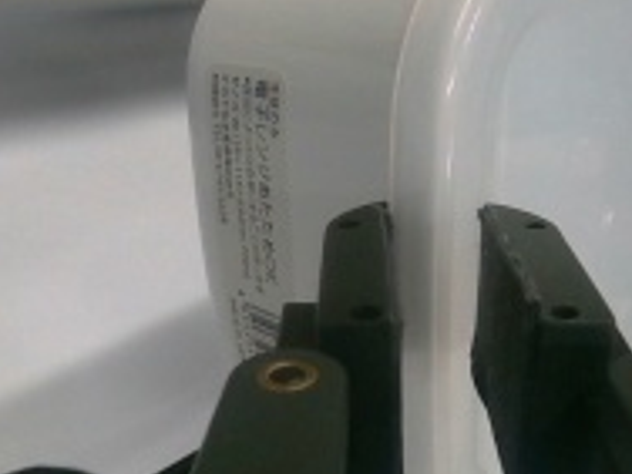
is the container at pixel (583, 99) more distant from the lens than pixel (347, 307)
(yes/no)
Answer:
yes
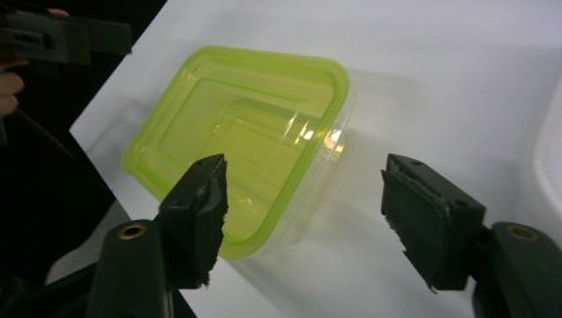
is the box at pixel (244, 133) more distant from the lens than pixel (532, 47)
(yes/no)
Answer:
yes
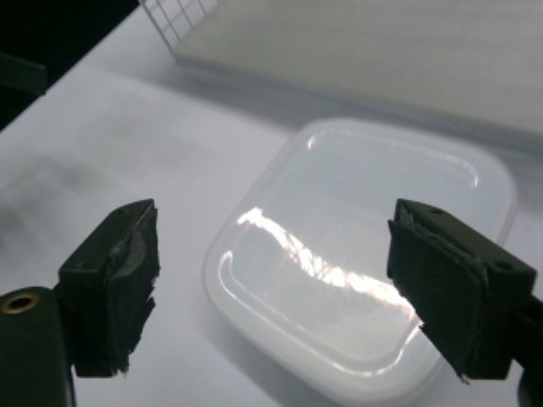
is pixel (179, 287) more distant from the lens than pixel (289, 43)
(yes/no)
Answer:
no
